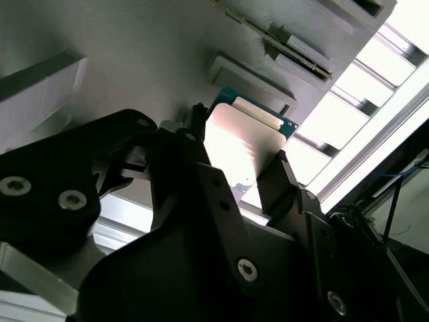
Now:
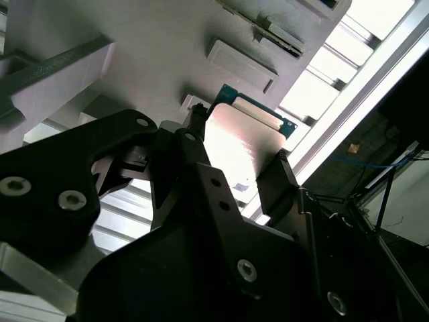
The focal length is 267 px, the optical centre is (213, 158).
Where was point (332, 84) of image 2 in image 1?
[359, 107]
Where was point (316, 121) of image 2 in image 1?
[338, 150]
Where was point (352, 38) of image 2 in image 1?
[391, 52]
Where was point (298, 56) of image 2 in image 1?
[325, 77]
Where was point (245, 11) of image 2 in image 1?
[255, 19]
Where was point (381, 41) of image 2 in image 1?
[426, 56]
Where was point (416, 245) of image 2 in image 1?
[422, 254]
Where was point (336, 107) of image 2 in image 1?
[364, 135]
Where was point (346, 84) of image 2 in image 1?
[378, 108]
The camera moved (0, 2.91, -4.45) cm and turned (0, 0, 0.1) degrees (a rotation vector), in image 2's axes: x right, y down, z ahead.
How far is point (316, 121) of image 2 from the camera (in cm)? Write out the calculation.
In image 1: (338, 150)
Lens distortion: small
Without the rotation = (338, 150) rotated by (0, 0, -0.1) degrees = (338, 150)
Parallax in y = 150 − 121 = 29 px
Pixels from centre = 150 − 158 = -8 px
Depth = (focal length × move down − pixels from centre × move ahead) / parallax = (267 × 2.91 − (-8) × (-4.45)) / 29 = (776.97 − 35.6) / 29 = 741.37 / 29 = 25.6 cm
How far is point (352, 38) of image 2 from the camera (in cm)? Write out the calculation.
In image 1: (391, 52)
Lens distortion: small
Without the rotation = (391, 52) rotated by (0, 0, -0.1) degrees = (391, 52)
Parallax in x = 391 − 352 = 39 px
Pixels from centre = 391 − 213 = 178 px
Depth = (focal length × move right − pixels from centre × move ahead) / parallax = (267 × 0 − 178 × (-4.45)) / 39 = (0 − (-792.1)) / 39 = 792.1 / 39 = 20.3 cm
